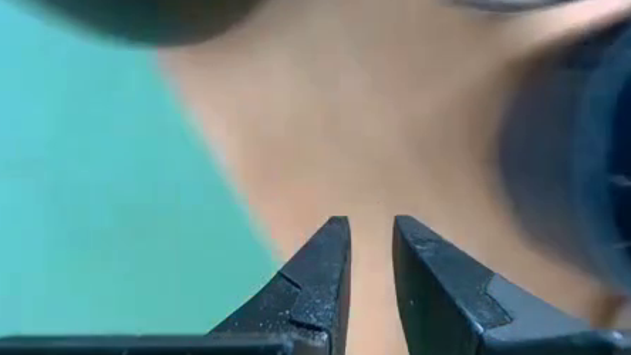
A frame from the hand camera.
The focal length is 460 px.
Who is nearer to the camera, the surface at 357,56 or the surface at 334,242?
The surface at 334,242

hey which is further back, the surface at 351,114 or the surface at 250,314
The surface at 351,114

For this image, determine the depth of the surface at 218,71. Give it in inches.
Roughly 8.1 inches

Compute the depth of the surface at 617,0 in camera coordinates. Give it in inches.
Roughly 7.8 inches

Find the depth of the surface at 246,17. Give it in inches.
Roughly 8.0 inches

